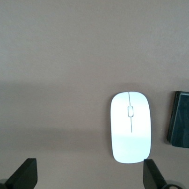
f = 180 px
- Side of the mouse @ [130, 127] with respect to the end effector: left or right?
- right
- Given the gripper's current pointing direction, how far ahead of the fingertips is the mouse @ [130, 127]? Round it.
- 10 centimeters
